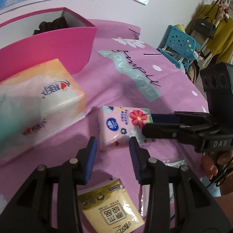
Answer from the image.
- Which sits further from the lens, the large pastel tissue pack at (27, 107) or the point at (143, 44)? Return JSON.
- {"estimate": "point at (143, 44)"}
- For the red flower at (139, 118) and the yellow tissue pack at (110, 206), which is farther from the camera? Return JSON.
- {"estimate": "red flower"}
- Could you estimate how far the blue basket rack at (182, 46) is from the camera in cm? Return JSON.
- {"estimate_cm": 54.4}
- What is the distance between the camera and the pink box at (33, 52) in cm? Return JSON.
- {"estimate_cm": 9.0}
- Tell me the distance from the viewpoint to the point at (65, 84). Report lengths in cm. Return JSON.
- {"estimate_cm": 10.1}
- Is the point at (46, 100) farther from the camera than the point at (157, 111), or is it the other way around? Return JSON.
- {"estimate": "point at (157, 111)"}
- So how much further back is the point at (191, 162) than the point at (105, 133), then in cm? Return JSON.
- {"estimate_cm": 4.6}
